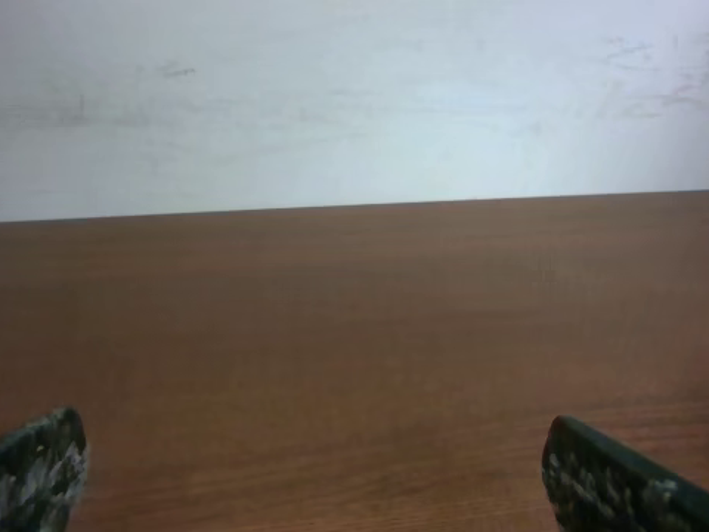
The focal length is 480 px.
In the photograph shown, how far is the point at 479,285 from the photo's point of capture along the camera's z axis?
1.607ft

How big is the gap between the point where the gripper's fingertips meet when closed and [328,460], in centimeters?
22.0

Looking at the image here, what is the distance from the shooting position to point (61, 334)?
38.6 cm

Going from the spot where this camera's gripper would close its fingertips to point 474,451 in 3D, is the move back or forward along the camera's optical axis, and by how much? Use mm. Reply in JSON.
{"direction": "forward", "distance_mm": 215}

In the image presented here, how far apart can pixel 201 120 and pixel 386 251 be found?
267 millimetres

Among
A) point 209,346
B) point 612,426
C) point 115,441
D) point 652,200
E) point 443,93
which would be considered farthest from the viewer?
point 652,200

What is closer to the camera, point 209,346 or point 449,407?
point 449,407

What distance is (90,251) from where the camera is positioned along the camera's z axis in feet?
1.68

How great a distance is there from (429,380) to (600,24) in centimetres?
51.6

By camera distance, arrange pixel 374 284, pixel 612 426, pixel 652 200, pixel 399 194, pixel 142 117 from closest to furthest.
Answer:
pixel 612 426 → pixel 374 284 → pixel 142 117 → pixel 399 194 → pixel 652 200

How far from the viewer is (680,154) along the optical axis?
0.73 m

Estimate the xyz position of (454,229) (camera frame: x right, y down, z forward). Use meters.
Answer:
(0.121, -0.044, 0.599)

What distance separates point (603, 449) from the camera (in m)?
0.08

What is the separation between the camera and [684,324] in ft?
1.47

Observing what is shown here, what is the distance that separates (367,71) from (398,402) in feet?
1.31

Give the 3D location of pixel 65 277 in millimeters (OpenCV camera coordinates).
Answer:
(-291, 11, 464)

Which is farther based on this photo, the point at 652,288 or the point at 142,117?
the point at 142,117

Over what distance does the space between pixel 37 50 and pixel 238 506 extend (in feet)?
1.65

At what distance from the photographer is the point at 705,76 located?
26.49 inches

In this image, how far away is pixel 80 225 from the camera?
563 millimetres

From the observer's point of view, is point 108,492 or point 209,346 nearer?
point 108,492

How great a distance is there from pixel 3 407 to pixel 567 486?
36.4cm

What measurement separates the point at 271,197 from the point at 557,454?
562 millimetres

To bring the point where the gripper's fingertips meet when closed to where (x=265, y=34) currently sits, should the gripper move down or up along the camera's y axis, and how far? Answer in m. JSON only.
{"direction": "up", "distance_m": 0.292}

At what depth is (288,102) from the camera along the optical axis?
569 millimetres

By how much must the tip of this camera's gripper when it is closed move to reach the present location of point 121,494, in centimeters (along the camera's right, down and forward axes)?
(-12.7, 9.7, 17.1)

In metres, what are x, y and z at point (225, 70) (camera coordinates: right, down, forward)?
(-0.147, -0.223, 0.536)
